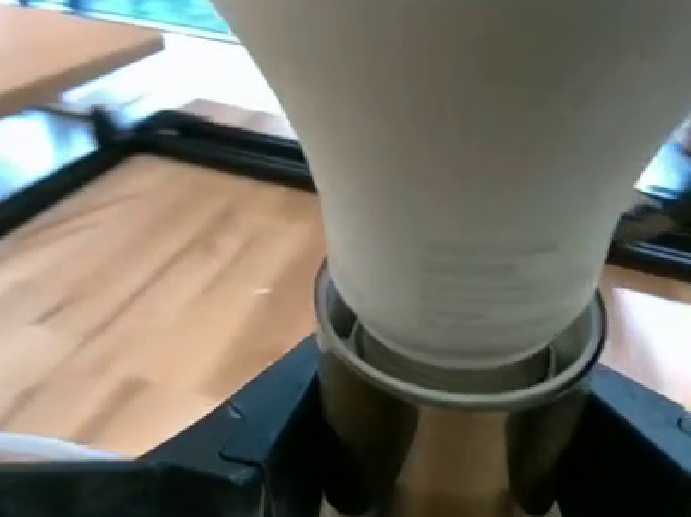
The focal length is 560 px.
The surface at <240, 288> is more remote from the camera than the socket at <460, 432> by 42.0 cm.
The surface at <616, 302> lies at roughly 51.6 cm from the camera.
The distance between the camera and the surface at <251, 339> comes out to 43.4 cm.
Of the two, the surface at <460, 358> and the surface at <132, 129>, the one nearest the camera is the surface at <460, 358>.
In camera coordinates, the surface at <134, 158> has a depth of 69.9 cm.
Along the camera's viewing axis, the surface at <462, 302> is 6.4 cm out.
